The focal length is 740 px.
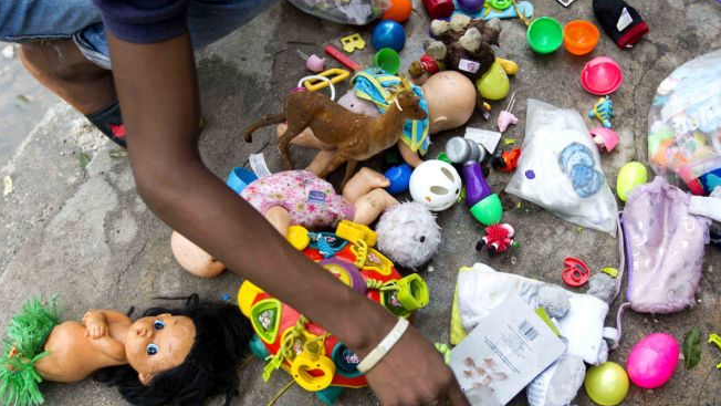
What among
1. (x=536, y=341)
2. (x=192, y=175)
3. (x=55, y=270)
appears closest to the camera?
(x=192, y=175)

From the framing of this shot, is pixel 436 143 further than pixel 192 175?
Yes

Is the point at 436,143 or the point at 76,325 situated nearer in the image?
the point at 76,325

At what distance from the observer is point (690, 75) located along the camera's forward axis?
2.61 metres

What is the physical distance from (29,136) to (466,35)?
6.12 ft

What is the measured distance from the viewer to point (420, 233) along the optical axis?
2237mm

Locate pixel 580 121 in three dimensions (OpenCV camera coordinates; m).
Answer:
(0.79, -0.29, 2.61)

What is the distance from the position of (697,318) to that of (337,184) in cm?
125

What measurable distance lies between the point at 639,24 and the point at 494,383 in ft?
4.93

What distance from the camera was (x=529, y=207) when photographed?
249cm

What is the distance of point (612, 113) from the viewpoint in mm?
2650

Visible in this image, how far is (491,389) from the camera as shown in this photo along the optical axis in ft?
6.84

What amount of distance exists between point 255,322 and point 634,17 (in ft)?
5.92

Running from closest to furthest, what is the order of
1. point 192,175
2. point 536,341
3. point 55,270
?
point 192,175 → point 536,341 → point 55,270

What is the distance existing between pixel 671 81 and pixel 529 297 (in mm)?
1037

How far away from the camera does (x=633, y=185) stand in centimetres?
244

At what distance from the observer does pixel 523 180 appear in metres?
2.47

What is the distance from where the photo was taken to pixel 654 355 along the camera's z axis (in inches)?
81.9

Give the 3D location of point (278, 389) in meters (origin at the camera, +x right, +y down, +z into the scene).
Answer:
(-0.25, 0.56, 2.23)

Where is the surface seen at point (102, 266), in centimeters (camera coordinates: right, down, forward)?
(-86, 21, 254)

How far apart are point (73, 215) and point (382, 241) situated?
1139 millimetres

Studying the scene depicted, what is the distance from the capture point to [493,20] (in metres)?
2.88

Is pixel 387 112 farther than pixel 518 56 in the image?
No
